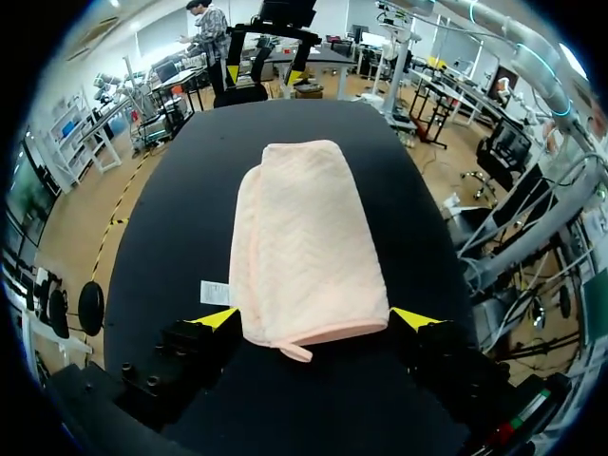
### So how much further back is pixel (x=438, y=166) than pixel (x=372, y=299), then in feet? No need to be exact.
Pixel (x=438, y=166) sits deeper in the scene than pixel (x=372, y=299), by 5 feet.

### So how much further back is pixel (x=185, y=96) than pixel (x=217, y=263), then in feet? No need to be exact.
Pixel (x=185, y=96) sits deeper in the scene than pixel (x=217, y=263), by 6 feet.

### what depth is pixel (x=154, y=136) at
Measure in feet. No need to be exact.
Pixel (x=154, y=136) is at a depth of 5 feet.

